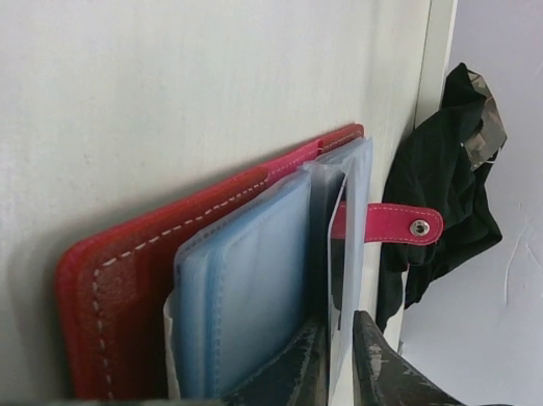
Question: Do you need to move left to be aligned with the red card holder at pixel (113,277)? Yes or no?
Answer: yes

